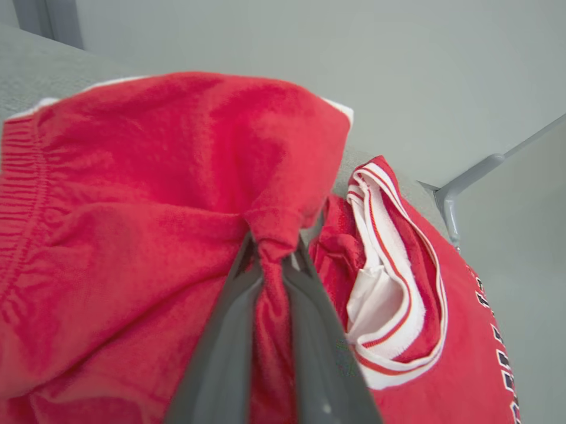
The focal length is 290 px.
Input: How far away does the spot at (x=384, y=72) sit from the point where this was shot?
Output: 55.4 centimetres
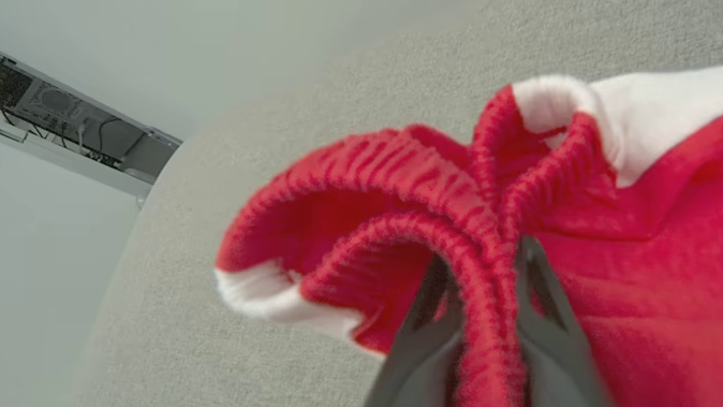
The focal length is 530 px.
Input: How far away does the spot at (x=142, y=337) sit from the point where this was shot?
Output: 43.8 centimetres
